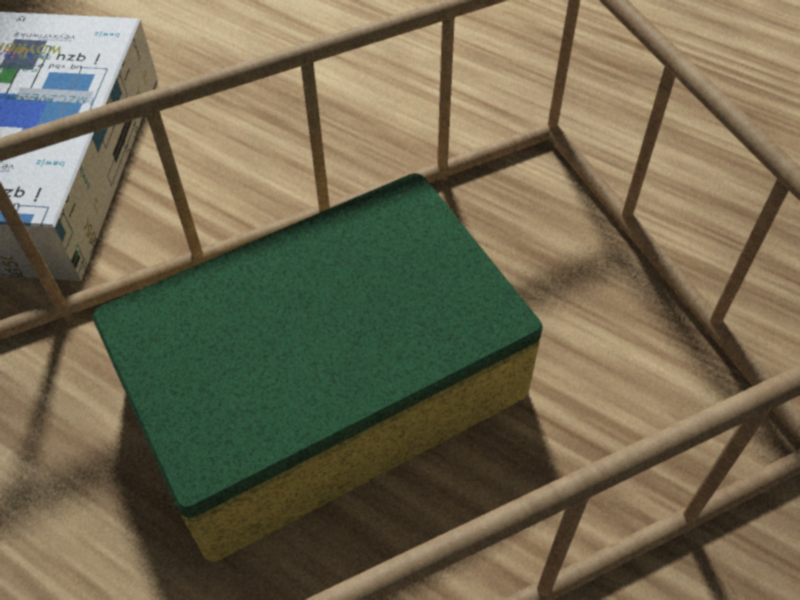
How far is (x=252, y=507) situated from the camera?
236 mm

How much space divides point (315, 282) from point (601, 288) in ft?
0.344

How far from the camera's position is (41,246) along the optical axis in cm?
29.5

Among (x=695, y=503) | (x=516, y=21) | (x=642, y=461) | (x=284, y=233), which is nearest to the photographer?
(x=642, y=461)

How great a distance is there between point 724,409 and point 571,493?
39mm

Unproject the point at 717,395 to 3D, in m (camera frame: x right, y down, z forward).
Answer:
(0.100, 0.030, 0.281)

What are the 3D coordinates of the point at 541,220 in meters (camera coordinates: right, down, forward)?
(0.052, -0.029, 0.324)

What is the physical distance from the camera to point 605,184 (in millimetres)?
325

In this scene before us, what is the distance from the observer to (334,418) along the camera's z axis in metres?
0.234

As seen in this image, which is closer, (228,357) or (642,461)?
(642,461)

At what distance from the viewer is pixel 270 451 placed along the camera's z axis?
0.750 ft

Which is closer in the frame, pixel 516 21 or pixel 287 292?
pixel 287 292

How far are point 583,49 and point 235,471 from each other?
24.7cm

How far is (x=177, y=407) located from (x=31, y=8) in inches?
9.95

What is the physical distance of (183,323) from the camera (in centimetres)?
25.2

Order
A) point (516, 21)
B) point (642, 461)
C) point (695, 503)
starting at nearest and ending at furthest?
point (642, 461), point (695, 503), point (516, 21)

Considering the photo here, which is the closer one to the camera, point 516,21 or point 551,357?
point 551,357

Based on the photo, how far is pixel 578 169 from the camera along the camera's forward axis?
1.089 ft

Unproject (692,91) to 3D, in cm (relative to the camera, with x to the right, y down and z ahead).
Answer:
(8.3, -5.9, 25.4)

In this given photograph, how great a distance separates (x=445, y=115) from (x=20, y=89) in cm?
15.5

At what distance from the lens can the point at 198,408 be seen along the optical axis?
9.30 inches

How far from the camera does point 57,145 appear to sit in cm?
30.7

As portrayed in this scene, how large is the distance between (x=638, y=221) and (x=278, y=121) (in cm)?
14.6
